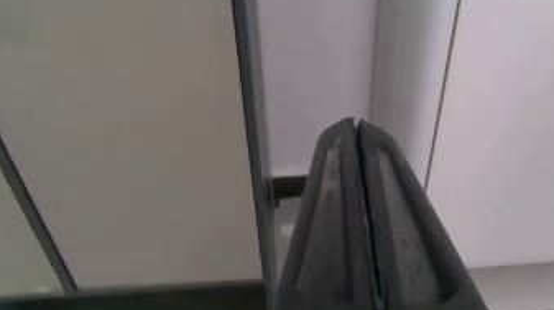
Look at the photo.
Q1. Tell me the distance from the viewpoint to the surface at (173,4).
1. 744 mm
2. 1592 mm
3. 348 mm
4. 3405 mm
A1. 3.

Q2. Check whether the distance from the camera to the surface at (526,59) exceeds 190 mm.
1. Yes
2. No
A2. 1.

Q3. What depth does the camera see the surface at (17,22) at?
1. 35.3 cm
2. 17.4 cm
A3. 1.

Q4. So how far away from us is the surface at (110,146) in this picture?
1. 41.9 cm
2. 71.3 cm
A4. 1.

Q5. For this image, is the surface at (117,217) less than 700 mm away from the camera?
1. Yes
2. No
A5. 1.

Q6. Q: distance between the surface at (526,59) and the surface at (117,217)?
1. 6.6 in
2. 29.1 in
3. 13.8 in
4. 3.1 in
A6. 3.

